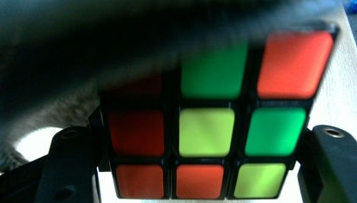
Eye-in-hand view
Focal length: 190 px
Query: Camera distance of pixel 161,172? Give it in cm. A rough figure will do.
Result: 7 centimeters
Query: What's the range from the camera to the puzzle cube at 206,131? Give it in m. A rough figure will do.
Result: 0.07 meters
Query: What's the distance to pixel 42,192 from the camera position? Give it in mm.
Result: 48 millimeters
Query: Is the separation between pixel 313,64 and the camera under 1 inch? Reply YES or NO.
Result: NO
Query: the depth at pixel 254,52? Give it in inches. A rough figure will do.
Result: 2 inches
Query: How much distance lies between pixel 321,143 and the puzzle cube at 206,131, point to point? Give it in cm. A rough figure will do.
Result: 4 centimeters
